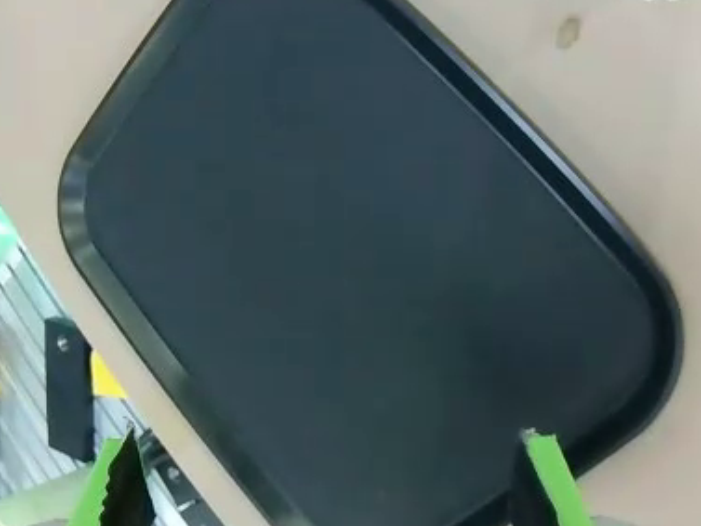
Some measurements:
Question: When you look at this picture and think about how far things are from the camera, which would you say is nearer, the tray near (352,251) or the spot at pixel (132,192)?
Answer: It looks like the tray near (352,251) is nearer.

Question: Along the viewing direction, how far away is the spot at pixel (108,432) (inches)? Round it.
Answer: 26 inches, roughly.

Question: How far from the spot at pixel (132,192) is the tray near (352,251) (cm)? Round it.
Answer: Around 15 centimetres, point to point.

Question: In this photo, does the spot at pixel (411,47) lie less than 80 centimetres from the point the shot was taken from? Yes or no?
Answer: yes

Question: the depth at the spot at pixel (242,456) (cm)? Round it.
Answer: Around 39 centimetres.

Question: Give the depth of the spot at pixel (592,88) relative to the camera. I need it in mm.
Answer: 297 millimetres from the camera.

